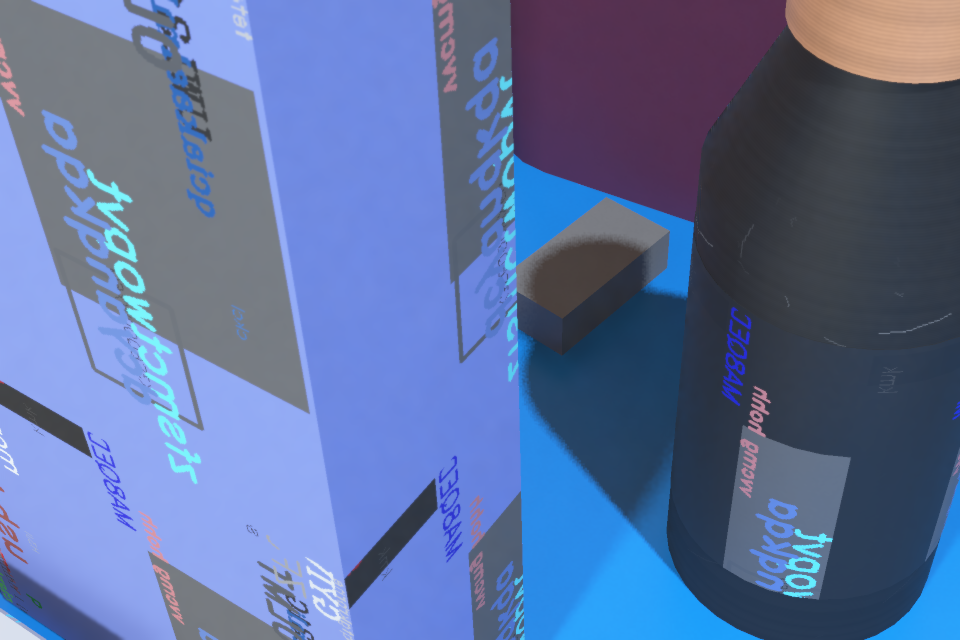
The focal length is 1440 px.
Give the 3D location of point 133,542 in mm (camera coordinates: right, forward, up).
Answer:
(-51, 211, -33)

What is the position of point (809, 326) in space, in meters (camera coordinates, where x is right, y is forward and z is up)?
(0.046, 0.203, -0.001)

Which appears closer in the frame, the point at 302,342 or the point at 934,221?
the point at 302,342

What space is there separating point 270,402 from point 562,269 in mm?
159

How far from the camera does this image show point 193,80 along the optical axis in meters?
0.131

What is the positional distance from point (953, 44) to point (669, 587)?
0.403 feet

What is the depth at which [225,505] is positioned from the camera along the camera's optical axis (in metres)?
0.184

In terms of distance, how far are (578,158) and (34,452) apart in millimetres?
170

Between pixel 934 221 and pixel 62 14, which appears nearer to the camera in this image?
pixel 62 14

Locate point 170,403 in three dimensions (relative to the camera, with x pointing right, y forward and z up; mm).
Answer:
(-38, 175, -10)

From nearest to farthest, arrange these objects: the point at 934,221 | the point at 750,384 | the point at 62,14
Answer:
the point at 62,14
the point at 934,221
the point at 750,384

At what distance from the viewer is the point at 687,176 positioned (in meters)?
0.330

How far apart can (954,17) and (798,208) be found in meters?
0.033

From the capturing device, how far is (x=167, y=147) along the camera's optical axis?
0.140m

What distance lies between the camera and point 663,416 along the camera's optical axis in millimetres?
295

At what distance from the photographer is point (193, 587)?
0.682 ft

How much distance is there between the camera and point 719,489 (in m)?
0.239

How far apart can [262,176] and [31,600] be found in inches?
6.00

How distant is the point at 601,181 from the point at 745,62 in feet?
0.181

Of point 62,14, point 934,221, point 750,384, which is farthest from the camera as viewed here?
point 750,384

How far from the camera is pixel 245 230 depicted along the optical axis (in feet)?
0.463

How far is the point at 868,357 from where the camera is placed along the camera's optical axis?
20.3cm
